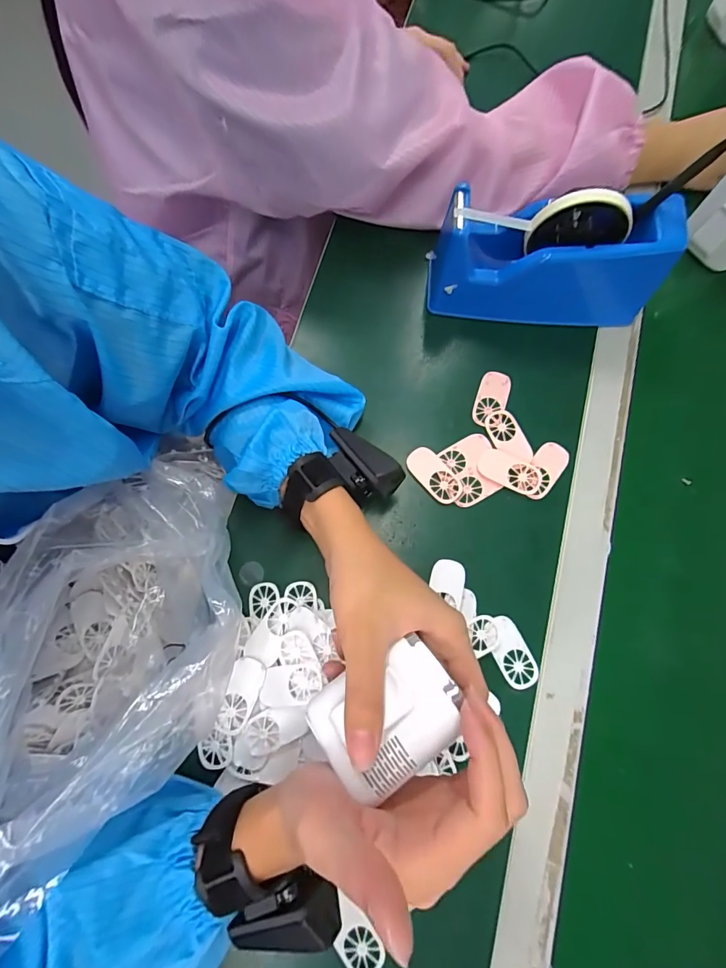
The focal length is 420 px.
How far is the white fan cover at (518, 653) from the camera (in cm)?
35.1
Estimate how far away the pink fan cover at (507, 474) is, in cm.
38.2
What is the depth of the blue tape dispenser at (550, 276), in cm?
38.2
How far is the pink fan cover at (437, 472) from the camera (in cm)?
38.6
